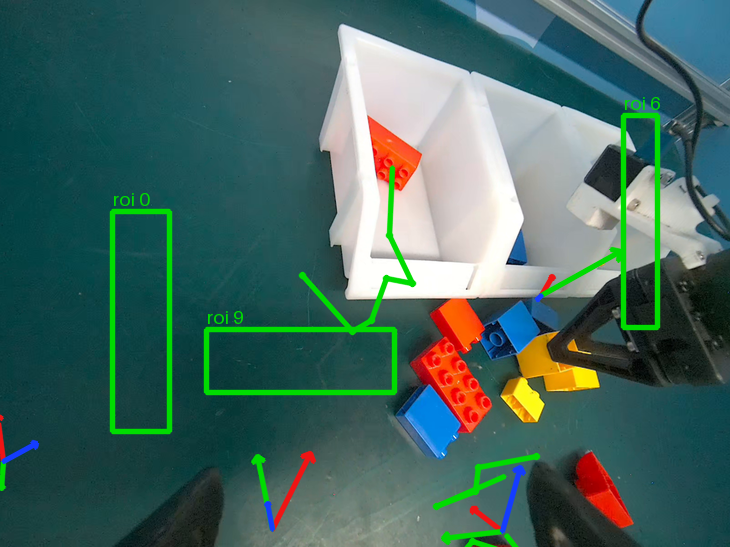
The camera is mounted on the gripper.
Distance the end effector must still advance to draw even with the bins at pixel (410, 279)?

0.144 m

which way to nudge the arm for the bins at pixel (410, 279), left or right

Right

